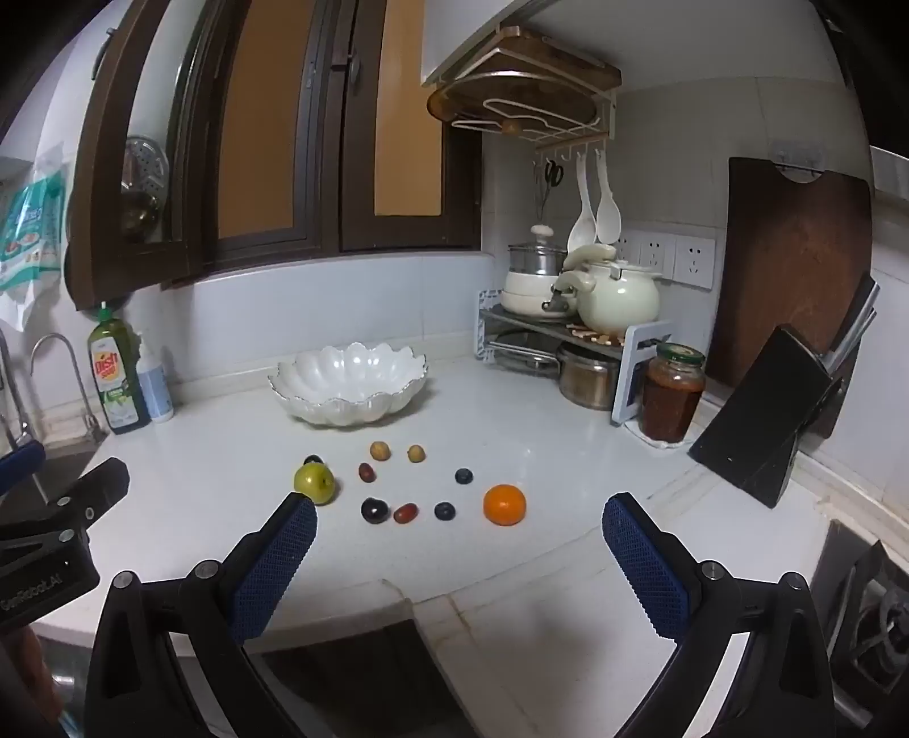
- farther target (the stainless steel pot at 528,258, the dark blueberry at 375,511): the stainless steel pot
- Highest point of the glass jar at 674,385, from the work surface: 6 inches
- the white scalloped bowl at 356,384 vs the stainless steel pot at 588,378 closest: the stainless steel pot
